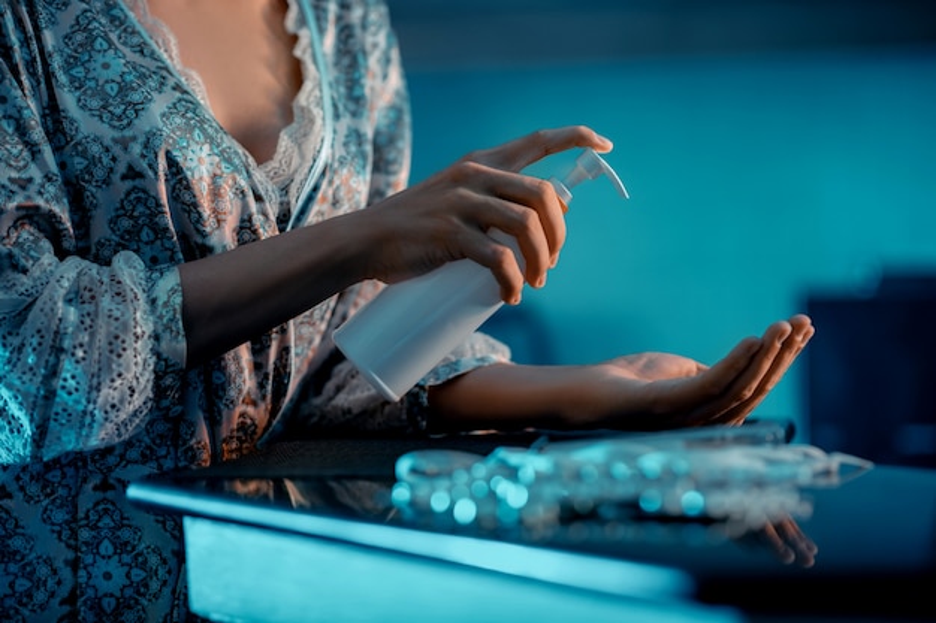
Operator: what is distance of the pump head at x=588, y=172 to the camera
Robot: Approx. 1.154 m
